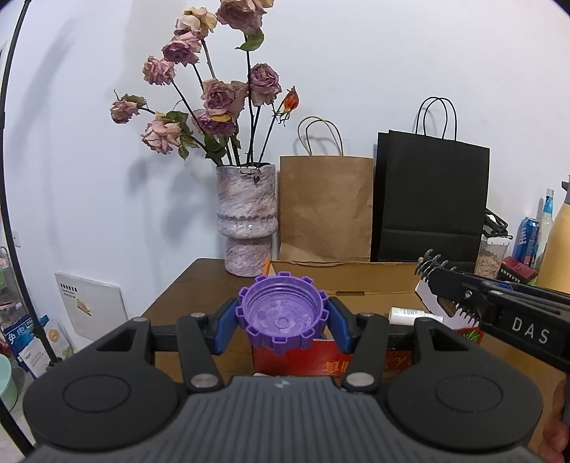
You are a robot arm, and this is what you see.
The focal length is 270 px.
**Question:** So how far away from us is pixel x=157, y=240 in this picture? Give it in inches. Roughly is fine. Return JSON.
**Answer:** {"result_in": 28}

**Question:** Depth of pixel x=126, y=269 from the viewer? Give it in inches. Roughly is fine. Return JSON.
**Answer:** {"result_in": 30}

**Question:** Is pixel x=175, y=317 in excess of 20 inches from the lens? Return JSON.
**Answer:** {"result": false}

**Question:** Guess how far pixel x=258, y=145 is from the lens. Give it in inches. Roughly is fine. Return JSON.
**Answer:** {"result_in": 24}

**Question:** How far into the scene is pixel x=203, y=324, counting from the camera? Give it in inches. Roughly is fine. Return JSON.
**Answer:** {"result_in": 4}

